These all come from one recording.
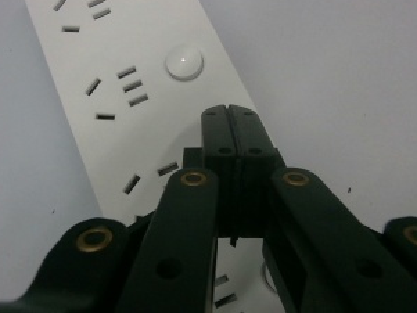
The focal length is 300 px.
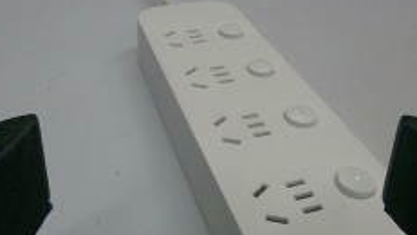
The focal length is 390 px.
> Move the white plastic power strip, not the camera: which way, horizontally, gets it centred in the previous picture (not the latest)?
right
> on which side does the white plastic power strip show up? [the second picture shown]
right
